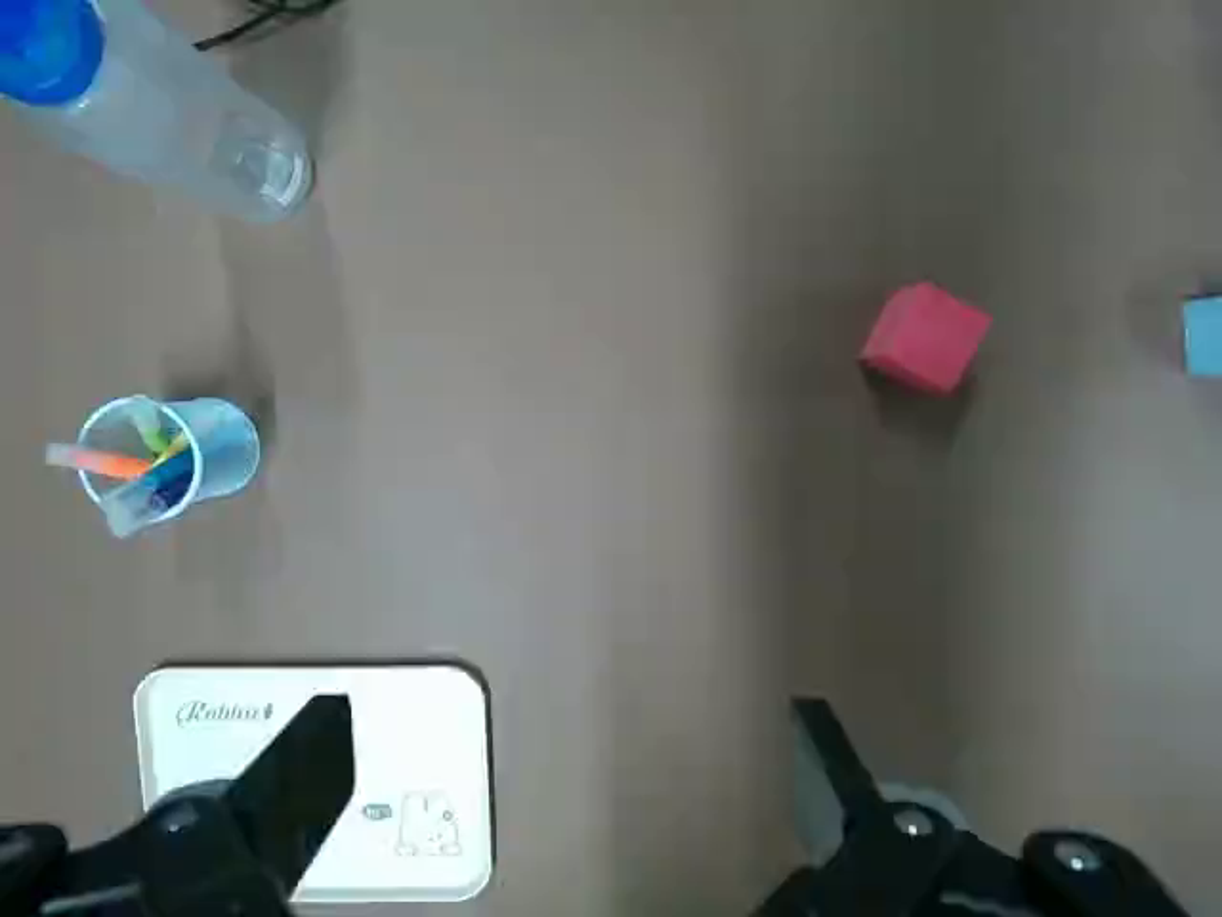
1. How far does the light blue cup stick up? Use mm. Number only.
87
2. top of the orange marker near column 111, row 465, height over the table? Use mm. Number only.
112
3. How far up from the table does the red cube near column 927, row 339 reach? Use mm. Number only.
60
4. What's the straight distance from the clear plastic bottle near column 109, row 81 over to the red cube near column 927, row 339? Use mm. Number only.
528
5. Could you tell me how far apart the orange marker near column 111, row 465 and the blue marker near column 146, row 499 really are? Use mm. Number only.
33
